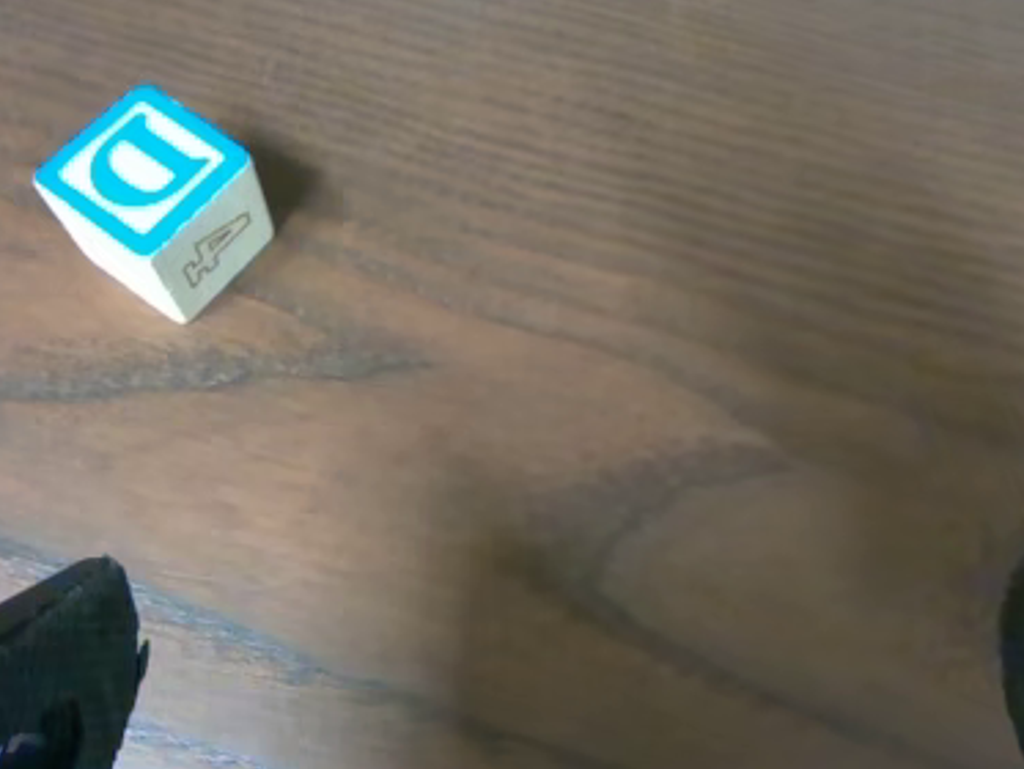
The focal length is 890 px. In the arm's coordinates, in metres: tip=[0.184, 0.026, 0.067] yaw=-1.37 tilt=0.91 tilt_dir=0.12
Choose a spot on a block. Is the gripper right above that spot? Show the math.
Block: at (152, 190)
Spot straight below the gripper: (507, 685)
Gap right in the image ≈ -0.071 m
Gap up in the image ≈ 0.082 m
Image right, in the arm's axes = (cos(yaw), sin(yaw)) = (cos(-1.37), sin(-1.37)) = (0.199, -0.980)
Image up, in the arm's axes = (-sin(yaw), cos(yaw)) = (0.980, 0.199)
Move = gap right × image right + gap up × image up = -0.071 × (0.199, -0.980) + 0.082 × (0.980, 0.199) = (0.066, 0.086) m
Target = tip + move = (0.184, 0.026) + (0.066, 0.086) = (0.250, 0.112) m
Distance to move = √(0.066² + 0.086²) = 0.108 m
Lined up (within 0.02 m)? 0.108 ≥ 0.02, so no
